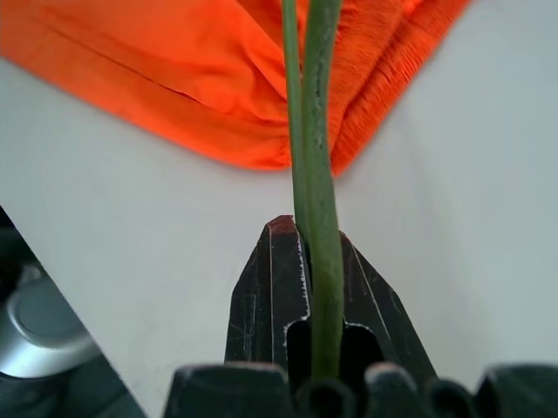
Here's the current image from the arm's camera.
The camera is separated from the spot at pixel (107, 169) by 21.3 cm.
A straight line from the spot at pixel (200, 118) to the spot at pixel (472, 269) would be 17.6 cm long.
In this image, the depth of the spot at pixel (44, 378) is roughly 31.0 cm.
